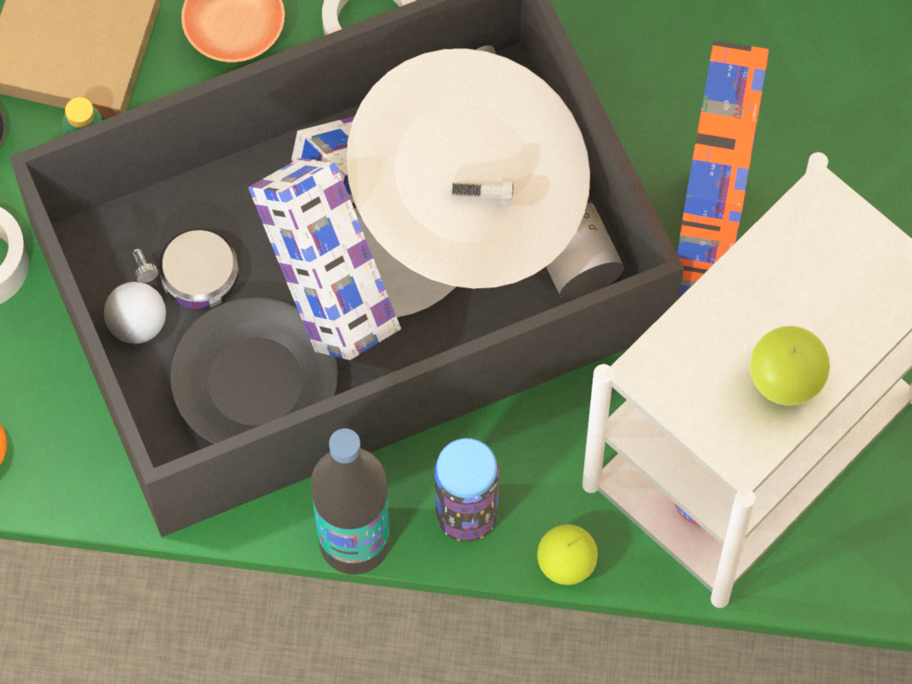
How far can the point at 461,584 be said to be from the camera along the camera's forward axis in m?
3.324

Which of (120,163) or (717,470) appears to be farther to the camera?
(120,163)

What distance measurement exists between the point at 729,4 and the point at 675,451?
63.2 cm

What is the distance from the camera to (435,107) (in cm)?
337.1

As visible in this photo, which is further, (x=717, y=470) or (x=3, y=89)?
(x=3, y=89)

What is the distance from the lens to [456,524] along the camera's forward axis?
3.288 m

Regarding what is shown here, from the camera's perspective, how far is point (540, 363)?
3.352m

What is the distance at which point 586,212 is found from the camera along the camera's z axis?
3.405m

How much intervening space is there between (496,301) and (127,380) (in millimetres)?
411

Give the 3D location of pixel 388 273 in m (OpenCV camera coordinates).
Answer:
(-0.074, -0.075, 3.450)

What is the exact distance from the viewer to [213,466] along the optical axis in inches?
126.78

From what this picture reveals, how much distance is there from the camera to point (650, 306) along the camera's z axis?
10.942 feet

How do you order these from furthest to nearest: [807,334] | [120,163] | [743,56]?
[120,163]
[743,56]
[807,334]

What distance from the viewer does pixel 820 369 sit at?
3001 mm

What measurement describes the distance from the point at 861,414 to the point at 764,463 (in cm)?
22.3

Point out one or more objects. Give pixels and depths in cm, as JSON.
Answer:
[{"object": "box", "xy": [324, 258], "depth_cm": 327.9}, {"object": "bottle", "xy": [350, 506], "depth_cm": 314.4}]

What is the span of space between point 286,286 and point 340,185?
21.0 centimetres

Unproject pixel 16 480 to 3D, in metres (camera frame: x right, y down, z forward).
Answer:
(-0.471, 0.149, 3.369)
